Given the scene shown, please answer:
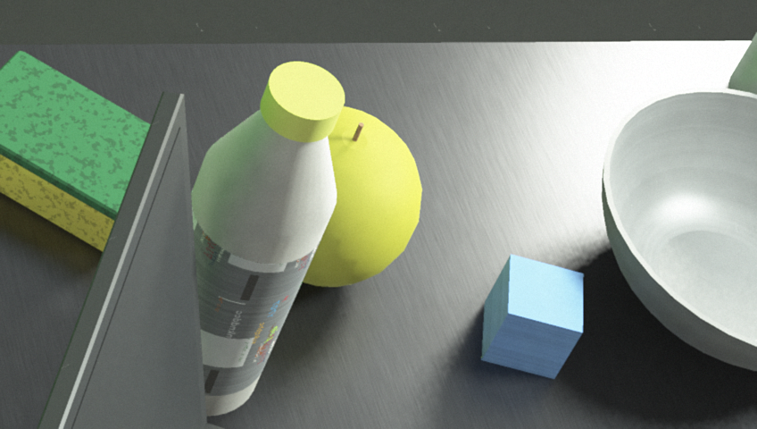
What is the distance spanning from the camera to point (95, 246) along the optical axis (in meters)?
0.970

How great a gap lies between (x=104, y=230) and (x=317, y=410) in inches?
4.88

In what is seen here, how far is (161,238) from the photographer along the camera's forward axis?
30.57 inches

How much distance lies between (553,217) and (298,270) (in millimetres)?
238

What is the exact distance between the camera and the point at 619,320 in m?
1.044

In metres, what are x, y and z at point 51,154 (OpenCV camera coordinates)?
(-0.146, -0.027, 0.962)

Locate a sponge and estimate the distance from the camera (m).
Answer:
(64, 148), 0.967 m

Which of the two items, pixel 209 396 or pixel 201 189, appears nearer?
pixel 201 189

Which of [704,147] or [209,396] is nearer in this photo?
[209,396]

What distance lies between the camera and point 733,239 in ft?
3.610

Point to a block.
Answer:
[533,316]

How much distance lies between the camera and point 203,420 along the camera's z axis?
0.909m

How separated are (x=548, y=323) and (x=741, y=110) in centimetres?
19.0

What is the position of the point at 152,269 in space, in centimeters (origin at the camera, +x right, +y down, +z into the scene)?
(-8.0, 2.0, 76.9)

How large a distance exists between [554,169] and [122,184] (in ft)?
0.804

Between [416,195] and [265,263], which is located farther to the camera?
[416,195]

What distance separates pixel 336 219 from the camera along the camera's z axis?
94.5 centimetres

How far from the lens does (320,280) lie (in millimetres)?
968

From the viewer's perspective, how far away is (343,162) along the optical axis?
0.949 metres
